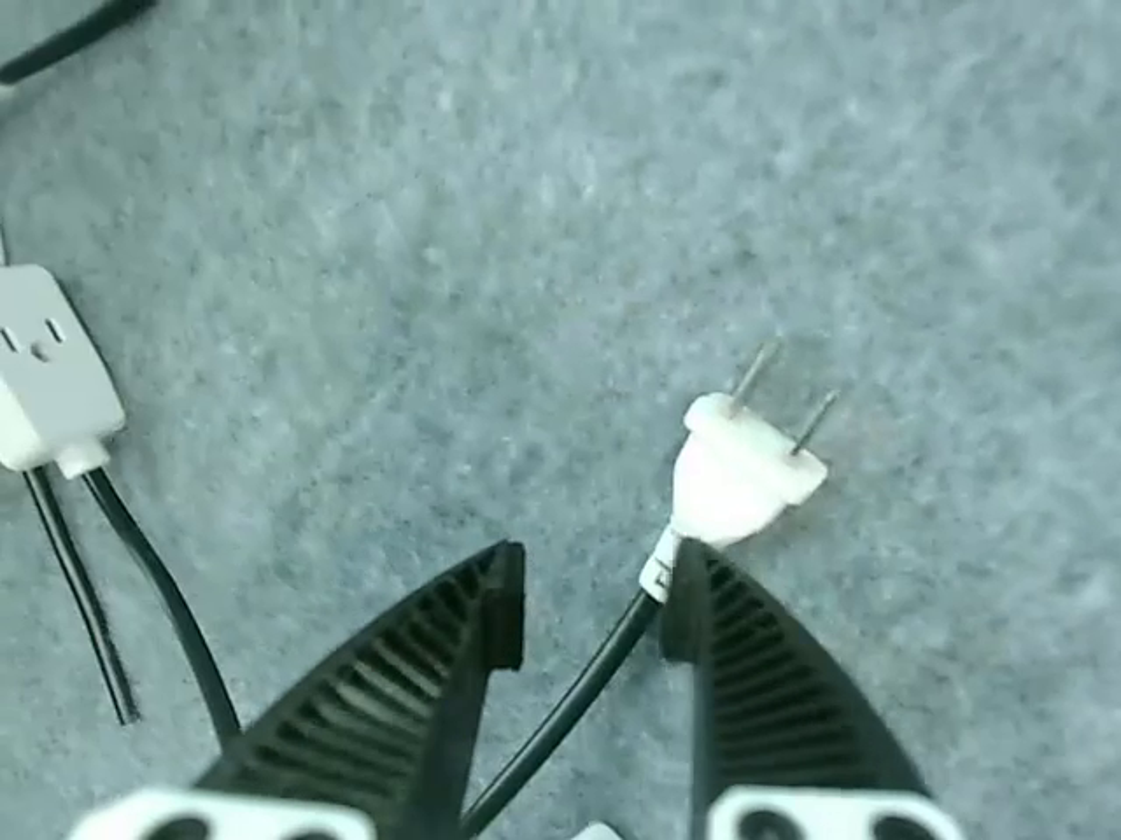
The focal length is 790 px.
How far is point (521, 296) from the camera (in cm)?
15.4
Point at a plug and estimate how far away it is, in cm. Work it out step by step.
Position in the image: (741, 471)
Opposite edges: (685, 421), (768, 524)
Size in the image = sqrt((768 - 685)^2 + (524 - 421)^2) = 132 px
Actual size ≈ 2.2 cm
Depth = focal length * actual size / size in the image = 790 * 2.2 / 132 = 13.2 cm
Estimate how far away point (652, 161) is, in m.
0.137
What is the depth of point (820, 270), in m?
0.128
